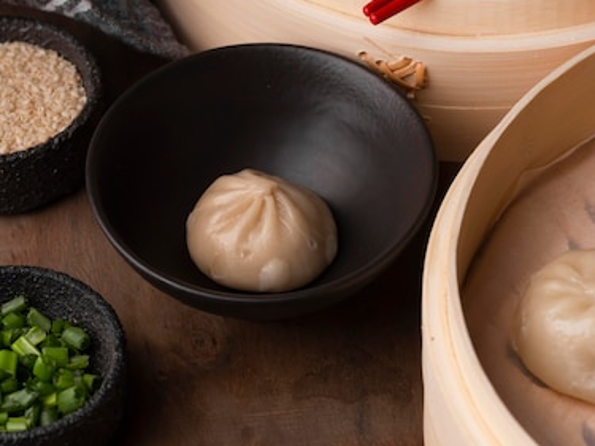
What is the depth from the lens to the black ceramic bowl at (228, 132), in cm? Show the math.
Edge pixels: (86, 181), (437, 181)
Physical span across the line of sight ≈ 11.6 cm
Span in pixels = 437 - 86 = 351 px
Focal length ≈ 2280 px
Depth = focal length × physical span / span in pixels = 2280 × 11.6 / 351 = 75.4 cm
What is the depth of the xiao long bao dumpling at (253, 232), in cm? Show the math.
Edge pixels: (186, 232), (337, 232)
Physical span across the line of sight ≈ 4.8 cm
Span in pixels = 337 - 186 = 151 px
Depth = focal length × physical span / span in pixels = 2280 × 4.8 / 151 = 72.5 cm
